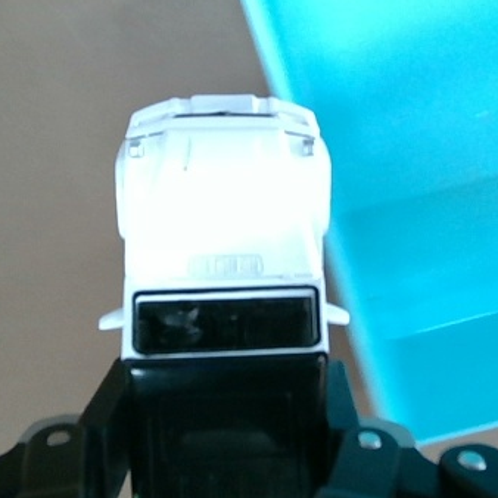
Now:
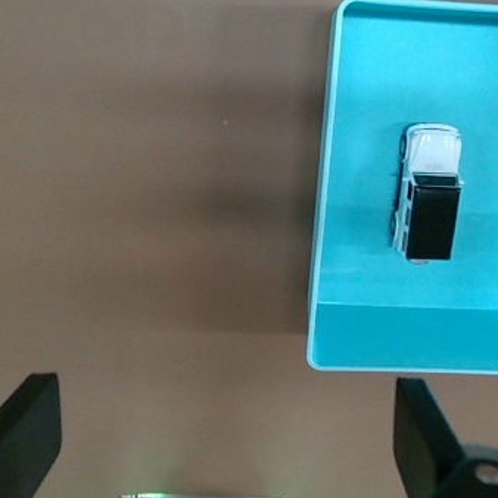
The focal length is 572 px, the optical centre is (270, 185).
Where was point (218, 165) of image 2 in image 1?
hidden
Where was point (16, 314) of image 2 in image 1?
hidden
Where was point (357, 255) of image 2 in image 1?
[421, 261]
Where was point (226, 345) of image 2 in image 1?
hidden
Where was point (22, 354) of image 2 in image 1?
hidden
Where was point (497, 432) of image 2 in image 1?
out of view
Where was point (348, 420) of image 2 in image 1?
hidden
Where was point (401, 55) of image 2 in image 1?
out of view
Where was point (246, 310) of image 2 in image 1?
hidden
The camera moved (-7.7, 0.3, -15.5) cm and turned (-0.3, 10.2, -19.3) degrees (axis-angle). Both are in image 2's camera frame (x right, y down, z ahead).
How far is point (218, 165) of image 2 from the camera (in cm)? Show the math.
Same point in image 1: hidden, so can't triangulate
Depth by eye ≈ 55.1 cm
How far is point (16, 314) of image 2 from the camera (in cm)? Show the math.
Same point in image 1: hidden, so can't triangulate
Depth by eye ≈ 59.9 cm
